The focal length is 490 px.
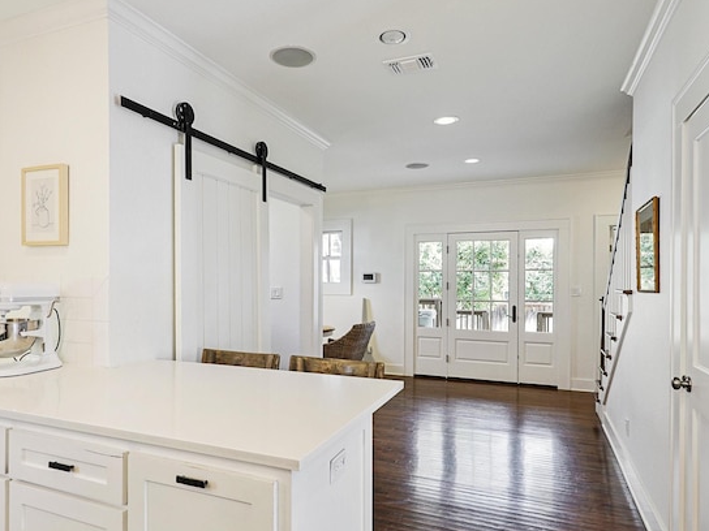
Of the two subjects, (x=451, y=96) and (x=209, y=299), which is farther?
(x=451, y=96)

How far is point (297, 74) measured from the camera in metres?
3.04

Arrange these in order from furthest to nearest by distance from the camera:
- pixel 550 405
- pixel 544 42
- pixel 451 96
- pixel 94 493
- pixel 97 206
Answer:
1. pixel 550 405
2. pixel 451 96
3. pixel 544 42
4. pixel 97 206
5. pixel 94 493

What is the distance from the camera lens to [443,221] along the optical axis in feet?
21.9

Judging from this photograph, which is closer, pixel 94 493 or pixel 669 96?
pixel 94 493

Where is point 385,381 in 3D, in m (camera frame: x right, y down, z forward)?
(0.12, 0.46, 1.94)

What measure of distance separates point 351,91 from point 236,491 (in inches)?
109

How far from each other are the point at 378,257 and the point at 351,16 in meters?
4.73

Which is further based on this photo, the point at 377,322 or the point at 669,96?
the point at 377,322

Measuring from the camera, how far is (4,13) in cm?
231

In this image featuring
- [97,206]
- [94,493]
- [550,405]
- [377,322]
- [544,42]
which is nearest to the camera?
[94,493]

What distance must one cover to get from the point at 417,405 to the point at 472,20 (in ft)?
12.3

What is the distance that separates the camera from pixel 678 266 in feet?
7.07

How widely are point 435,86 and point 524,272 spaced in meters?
3.68

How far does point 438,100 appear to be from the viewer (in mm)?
3539

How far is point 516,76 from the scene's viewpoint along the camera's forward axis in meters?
3.15

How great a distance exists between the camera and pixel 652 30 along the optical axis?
2.52m

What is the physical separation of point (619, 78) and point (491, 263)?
3.45 m

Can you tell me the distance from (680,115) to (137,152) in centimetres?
247

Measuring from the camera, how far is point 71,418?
1418mm

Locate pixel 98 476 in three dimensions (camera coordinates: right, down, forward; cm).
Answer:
(-74, 61, 136)

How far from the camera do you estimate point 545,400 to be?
5.47 metres

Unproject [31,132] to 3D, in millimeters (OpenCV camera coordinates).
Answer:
(-1616, -669, 2378)
